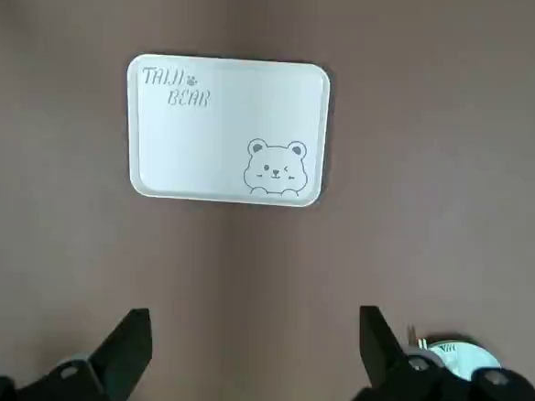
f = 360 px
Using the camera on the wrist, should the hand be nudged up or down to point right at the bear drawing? up
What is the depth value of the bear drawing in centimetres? 57.3
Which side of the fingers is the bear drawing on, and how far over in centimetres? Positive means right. 0.3
